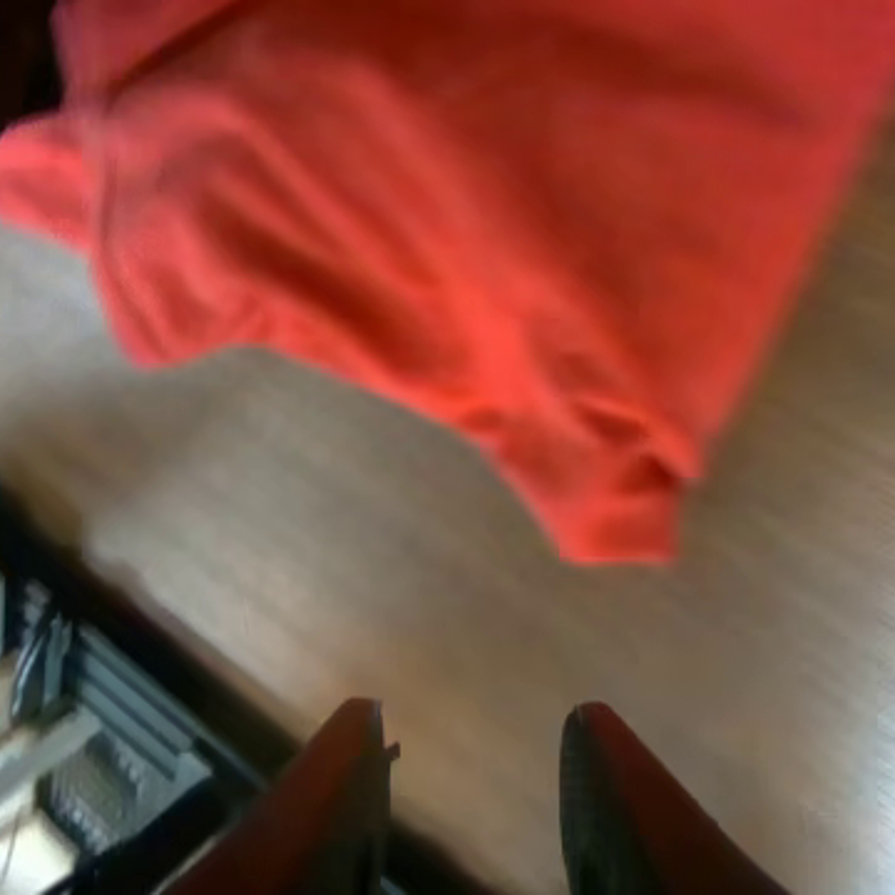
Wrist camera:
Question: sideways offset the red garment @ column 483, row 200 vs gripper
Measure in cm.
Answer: I'd say 0.2cm to the right.

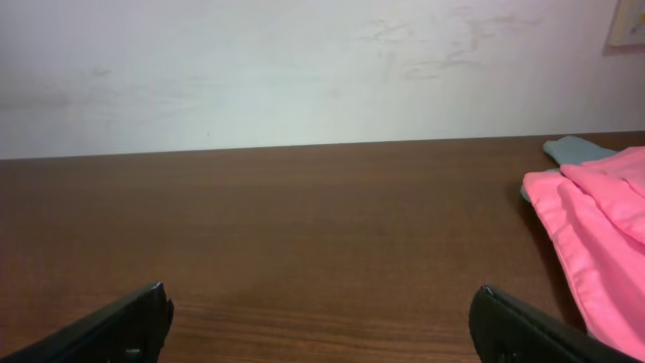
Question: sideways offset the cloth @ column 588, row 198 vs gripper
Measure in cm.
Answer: I'd say 28.0cm to the right.

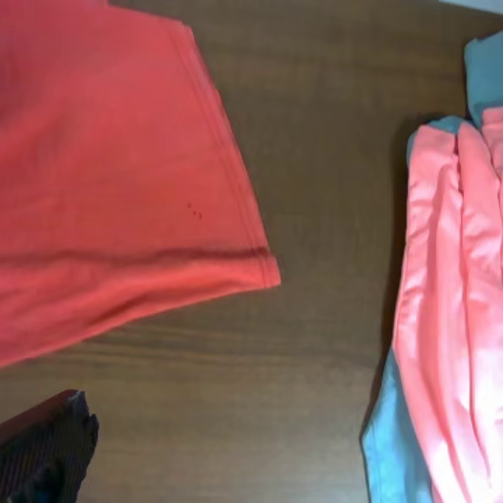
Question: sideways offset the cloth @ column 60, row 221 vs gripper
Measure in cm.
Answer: I'd say 21.0cm to the left.

